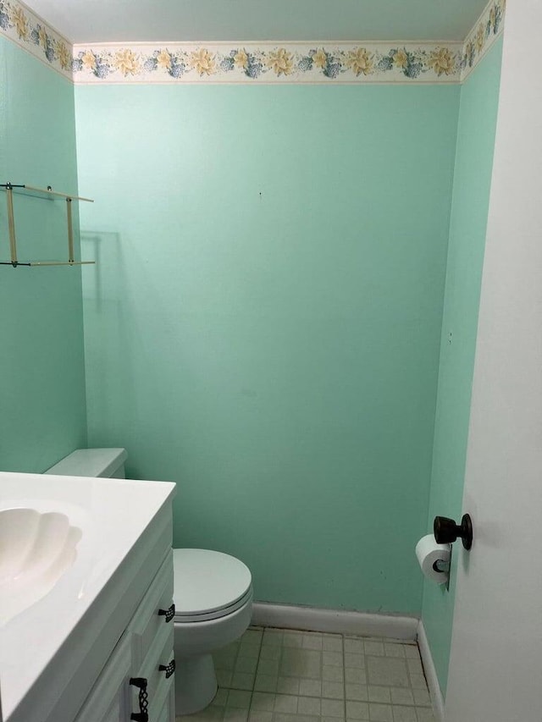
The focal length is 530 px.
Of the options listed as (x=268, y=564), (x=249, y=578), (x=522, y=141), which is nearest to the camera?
(x=522, y=141)

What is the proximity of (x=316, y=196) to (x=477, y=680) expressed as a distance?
5.07 feet

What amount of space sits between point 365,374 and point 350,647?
1.10m

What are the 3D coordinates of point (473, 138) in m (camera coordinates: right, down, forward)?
(0.62, -0.68, 1.63)

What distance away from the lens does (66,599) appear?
0.87 metres

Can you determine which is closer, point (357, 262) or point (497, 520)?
point (497, 520)

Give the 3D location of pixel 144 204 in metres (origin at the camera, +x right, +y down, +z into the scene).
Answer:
(-0.47, -0.58, 1.97)

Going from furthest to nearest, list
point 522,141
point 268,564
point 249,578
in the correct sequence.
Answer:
point 268,564
point 249,578
point 522,141

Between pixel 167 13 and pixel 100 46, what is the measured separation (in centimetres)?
38

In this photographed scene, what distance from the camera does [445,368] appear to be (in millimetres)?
1873

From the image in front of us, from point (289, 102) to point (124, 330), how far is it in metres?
1.03

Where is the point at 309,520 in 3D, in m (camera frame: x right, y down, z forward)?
(0.15, 0.64, 2.13)

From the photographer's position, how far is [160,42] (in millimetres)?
1859

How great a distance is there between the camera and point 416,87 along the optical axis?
1.81m

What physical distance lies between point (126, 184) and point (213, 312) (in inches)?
22.4

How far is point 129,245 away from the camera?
201cm

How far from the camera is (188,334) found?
6.71 ft

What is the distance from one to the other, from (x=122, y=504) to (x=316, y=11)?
151 cm

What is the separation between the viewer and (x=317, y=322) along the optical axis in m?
1.99

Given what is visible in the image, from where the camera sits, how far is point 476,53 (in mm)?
1647

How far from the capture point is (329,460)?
208 cm

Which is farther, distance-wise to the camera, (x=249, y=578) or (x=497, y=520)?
(x=249, y=578)
